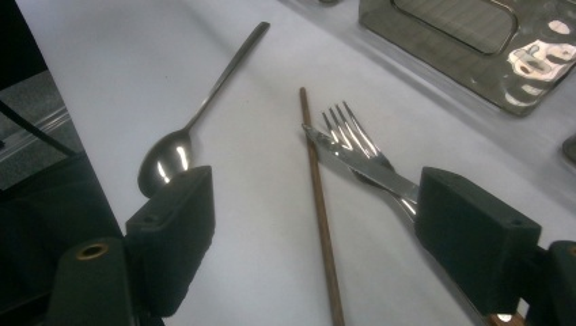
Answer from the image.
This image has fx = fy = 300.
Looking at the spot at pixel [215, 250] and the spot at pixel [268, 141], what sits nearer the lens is the spot at pixel [215, 250].
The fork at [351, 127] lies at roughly 206 mm from the camera.
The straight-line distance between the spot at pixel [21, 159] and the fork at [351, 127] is 1332 mm.
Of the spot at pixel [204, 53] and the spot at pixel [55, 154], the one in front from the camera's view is the spot at pixel [204, 53].
